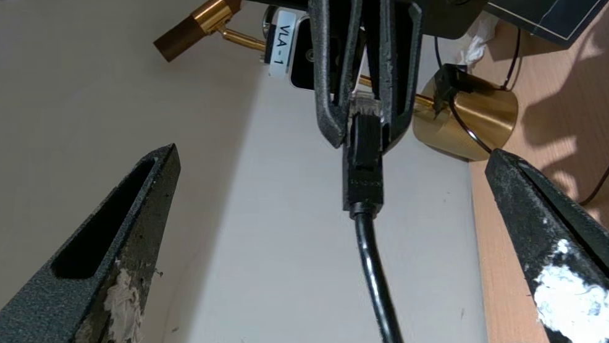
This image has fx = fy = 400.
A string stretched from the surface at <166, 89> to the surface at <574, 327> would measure 0.581 m.
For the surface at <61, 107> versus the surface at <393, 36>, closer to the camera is the surface at <393, 36>.
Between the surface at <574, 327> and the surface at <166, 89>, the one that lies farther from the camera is the surface at <166, 89>.
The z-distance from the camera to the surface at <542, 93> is 0.573 m.
